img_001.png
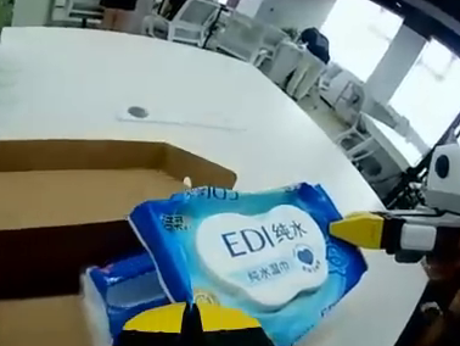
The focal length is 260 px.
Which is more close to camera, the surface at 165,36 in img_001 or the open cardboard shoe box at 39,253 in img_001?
Going with the open cardboard shoe box at 39,253 in img_001.
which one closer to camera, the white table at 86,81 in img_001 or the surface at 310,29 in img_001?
The white table at 86,81 in img_001 is nearer.
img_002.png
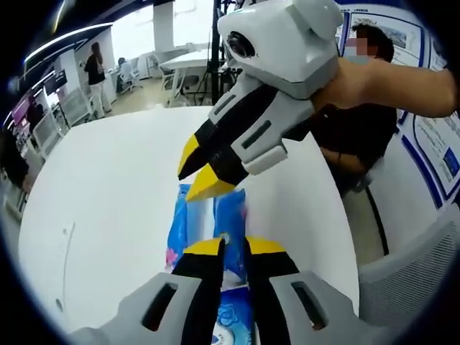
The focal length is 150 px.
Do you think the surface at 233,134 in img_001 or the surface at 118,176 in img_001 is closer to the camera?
Looks like the surface at 118,176 in img_001.
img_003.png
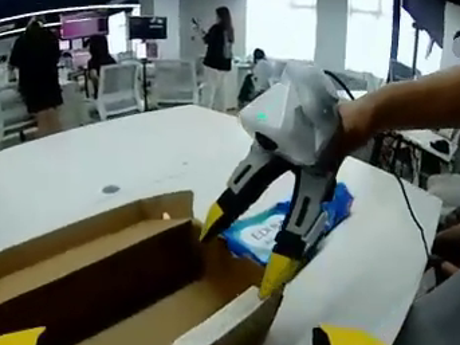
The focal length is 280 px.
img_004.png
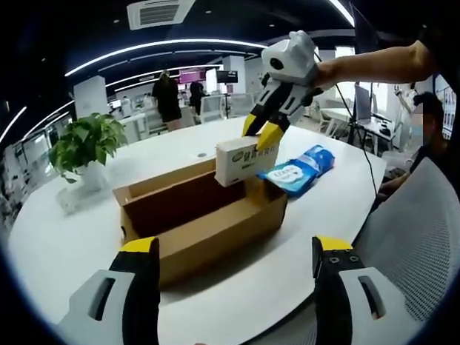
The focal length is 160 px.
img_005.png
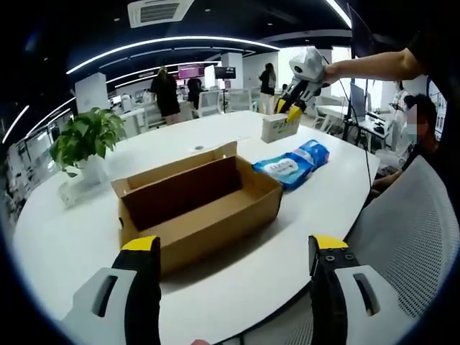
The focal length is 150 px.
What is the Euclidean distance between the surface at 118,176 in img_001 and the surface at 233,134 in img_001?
It comes to 31.5 centimetres.
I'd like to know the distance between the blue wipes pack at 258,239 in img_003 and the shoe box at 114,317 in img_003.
Estimated: 23.7 centimetres.
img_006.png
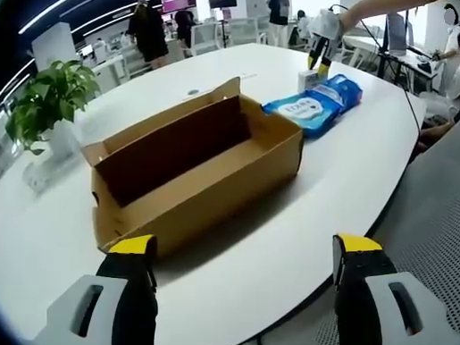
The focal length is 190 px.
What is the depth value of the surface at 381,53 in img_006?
Roughly 58.5 centimetres.
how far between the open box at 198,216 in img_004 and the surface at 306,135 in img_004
They're about 75.7 centimetres apart.
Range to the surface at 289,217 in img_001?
The surface at 289,217 in img_001 sits about 19.4 centimetres away.
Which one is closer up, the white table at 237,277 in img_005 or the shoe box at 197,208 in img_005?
Pretty sure it's the white table.
